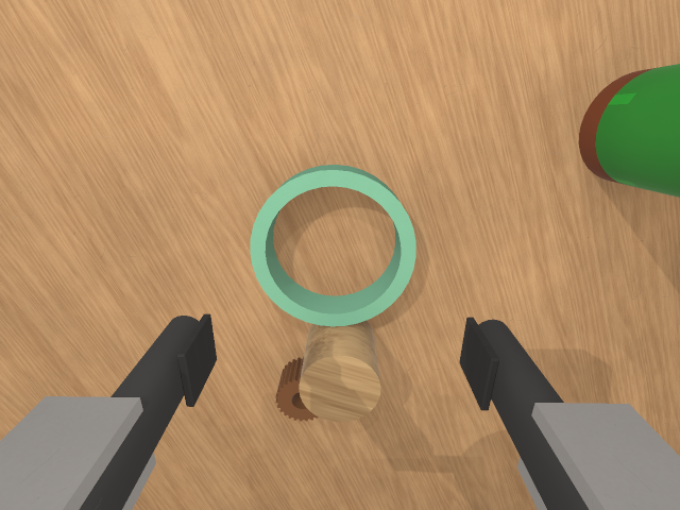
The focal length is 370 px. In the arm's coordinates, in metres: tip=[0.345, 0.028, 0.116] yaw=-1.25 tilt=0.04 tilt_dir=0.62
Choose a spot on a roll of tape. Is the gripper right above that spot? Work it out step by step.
Roll of tape: at (318, 303)
Spot straight below the gripper: (341, 241)
Gap right in the image ≈ -0.013 m
Gap up in the image ≈ -0.037 m
Image right, in the arm's axes = (cos(yaw), sin(yaw)) = (cos(-1.25), sin(-1.25)) = (0.315, -0.949)
Image up, in the arm's axes = (-sin(yaw), cos(yaw)) = (0.949, 0.315)
Move = gap right · image right + gap up · image up = -0.013 · (0.315, -0.949) + (-0.037) · (0.949, 0.315) = (-0.039, 0.001) m
Target = tip + move = (0.345, 0.028) + (-0.039, 0.001) = (0.306, 0.029) m
Length of the move = √((-0.039)² + 0.001²) = 0.039 m
Lined up (within 0.02 m)? 0.039 ≥ 0.02, so no
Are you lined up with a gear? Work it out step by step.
Gear: at (288, 391)
Spot straight below the gripper: (341, 241)
Gap right in the image ≈ -0.033 m
Gap up in the image ≈ -0.096 m
Image right, in the arm's axes = (cos(yaw), sin(yaw)) = (cos(-1.25), sin(-1.25)) = (0.315, -0.949)
Image up, in the arm's axes = (-sin(yaw), cos(yaw)) = (0.949, 0.315)
Move = gap right · image right + gap up · image up = -0.033 · (0.315, -0.949) + (-0.096) · (0.949, 0.315) = (-0.101, 0.001) m
Target = tip + move = (0.345, 0.028) + (-0.101, 0.001) = (0.244, 0.029) m
Length of the move = √((-0.101)² + 0.001²) = 0.101 m
Lined up (within 0.02 m)? 0.101 ≥ 0.02, so no
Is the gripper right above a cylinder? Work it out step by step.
Cylinder: at (340, 372)
Spot straight below the gripper: (341, 241)
Gap right in the image ≈ 0.000 m
Gap up in the image ≈ -0.059 m
Image right, in the arm's axes = (cos(yaw), sin(yaw)) = (cos(-1.25), sin(-1.25)) = (0.315, -0.949)
Image up, in the arm's axes = (-sin(yaw), cos(yaw)) = (0.949, 0.315)
Move = gap right · image right + gap up · image up = 0.000 · (0.315, -0.949) + (-0.059) · (0.949, 0.315) = (-0.056, -0.019) m
Target = tip + move = (0.345, 0.028) + (-0.056, -0.019) = (0.289, 0.009) m
Length of the move = √((-0.056)² + (-0.019)²) = 0.059 m
Lined up (within 0.02 m)? 0.059 ≥ 0.02, so no
